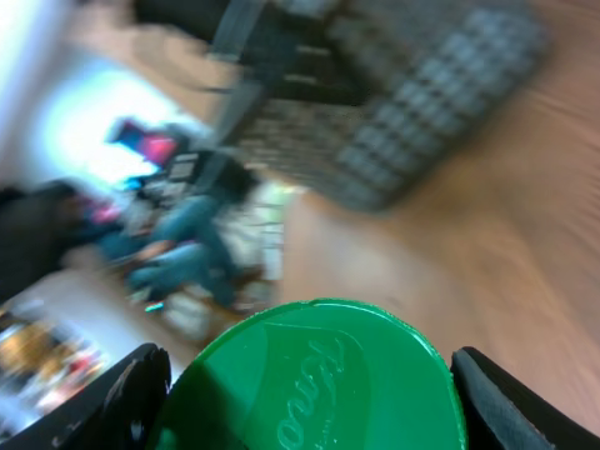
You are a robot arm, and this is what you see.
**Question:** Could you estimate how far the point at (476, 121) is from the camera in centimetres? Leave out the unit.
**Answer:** 52.8

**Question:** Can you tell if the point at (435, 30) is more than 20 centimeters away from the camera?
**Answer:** yes

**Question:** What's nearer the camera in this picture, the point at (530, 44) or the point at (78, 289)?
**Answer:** point at (78, 289)

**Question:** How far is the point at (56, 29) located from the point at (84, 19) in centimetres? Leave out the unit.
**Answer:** 3.7

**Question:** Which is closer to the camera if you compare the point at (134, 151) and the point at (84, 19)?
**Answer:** point at (84, 19)

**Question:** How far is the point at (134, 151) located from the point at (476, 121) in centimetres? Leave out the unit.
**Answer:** 278.6

